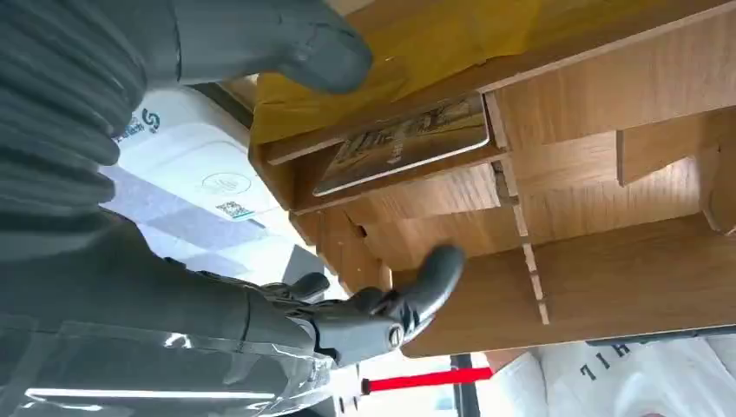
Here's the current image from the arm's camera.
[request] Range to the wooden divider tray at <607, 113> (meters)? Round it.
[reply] 0.15 m
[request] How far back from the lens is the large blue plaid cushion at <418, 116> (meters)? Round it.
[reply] no large blue plaid cushion visible
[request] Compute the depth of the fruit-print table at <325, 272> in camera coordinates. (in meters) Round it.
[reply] not in view
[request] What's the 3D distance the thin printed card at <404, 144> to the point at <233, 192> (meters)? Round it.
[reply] 0.17 m
